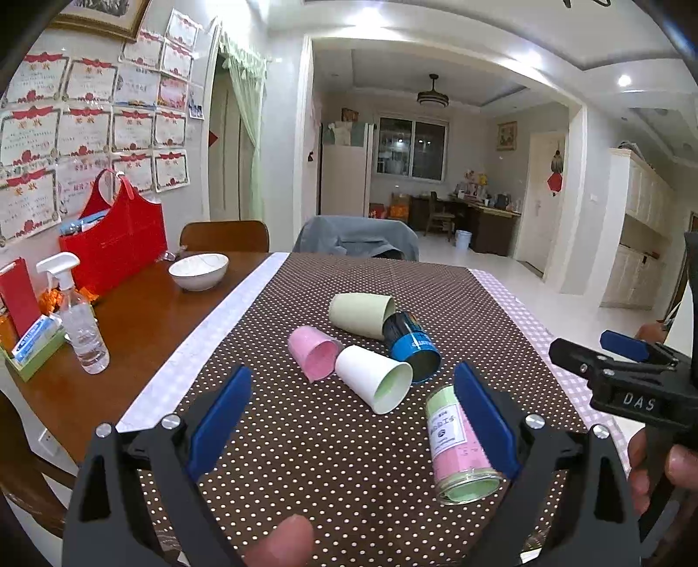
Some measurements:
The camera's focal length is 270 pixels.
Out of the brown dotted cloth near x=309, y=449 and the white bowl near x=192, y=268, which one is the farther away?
The white bowl, by depth.
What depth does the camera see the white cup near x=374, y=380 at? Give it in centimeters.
Approximately 30.0 centimeters.
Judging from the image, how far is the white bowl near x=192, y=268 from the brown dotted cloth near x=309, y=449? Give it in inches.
I'd say 23.8 inches.
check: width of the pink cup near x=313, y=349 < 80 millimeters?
Yep
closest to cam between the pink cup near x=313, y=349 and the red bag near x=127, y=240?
That's the pink cup.
